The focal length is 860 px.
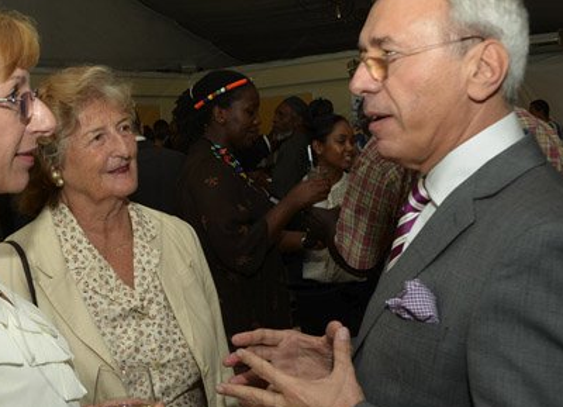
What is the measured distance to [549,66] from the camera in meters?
11.9

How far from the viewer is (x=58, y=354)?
4.95 ft

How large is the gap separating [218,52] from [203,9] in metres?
1.60

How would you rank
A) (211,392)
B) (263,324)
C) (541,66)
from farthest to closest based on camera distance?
(541,66)
(263,324)
(211,392)

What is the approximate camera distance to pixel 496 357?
4.04ft

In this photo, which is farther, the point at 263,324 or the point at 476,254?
the point at 263,324

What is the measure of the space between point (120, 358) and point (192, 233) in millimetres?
512

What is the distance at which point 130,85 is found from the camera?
2630 mm

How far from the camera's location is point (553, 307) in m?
1.20

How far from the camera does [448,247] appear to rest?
139cm

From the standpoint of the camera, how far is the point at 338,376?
143 cm

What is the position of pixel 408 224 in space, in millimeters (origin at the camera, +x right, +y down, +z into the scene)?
(244, 41, 1669)

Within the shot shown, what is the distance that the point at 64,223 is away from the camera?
2.38 m

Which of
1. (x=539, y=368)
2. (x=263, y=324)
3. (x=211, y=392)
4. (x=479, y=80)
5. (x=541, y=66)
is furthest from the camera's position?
(x=541, y=66)

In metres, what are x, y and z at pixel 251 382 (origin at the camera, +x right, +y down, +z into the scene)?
(-0.06, 0.37, 1.78)

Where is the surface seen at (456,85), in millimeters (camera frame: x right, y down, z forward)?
(296, -200, 1490)

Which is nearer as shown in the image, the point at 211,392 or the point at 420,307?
the point at 420,307

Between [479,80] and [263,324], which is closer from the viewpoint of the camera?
[479,80]

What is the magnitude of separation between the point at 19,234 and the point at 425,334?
4.59 feet

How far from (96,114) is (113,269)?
468 millimetres

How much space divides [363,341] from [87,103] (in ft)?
4.30

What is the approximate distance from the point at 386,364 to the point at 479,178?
0.34 m

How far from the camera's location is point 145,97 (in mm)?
13191
